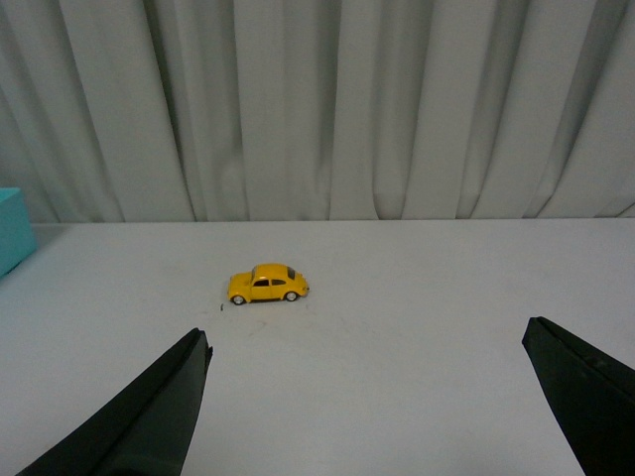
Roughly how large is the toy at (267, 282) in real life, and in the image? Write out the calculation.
Actual span ≈ 9.6 cm
Edges: (228, 286), (305, 280)
Span in pixels = sqrt((305 - 228)^2 + (286 - 280)^2) = 77 px
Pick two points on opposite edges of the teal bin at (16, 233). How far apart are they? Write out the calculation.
Actual span ≈ 11.2 cm
Edges: (18, 188), (18, 263)
Span in pixels = 263 - 188 = 75 px
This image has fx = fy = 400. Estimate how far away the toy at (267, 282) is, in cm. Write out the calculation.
Distance = focal length * actual span / span in pixels = 400 * 9.6 / 77 = 49.9 cm
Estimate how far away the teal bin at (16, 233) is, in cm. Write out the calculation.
Distance = focal length * actual span / span in pixels = 400 * 11.2 / 75 = 59.7 cm
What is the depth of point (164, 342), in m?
0.45
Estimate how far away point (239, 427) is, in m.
0.36
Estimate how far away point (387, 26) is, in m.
0.51
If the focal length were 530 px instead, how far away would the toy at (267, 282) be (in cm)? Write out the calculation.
Distance = focal length * actual span / span in pixels = 530 * 9.6 / 77 = 66.1 cm
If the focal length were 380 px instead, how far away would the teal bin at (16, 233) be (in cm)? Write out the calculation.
Distance = focal length * actual span / span in pixels = 380 * 11.2 / 75 = 56.7 cm
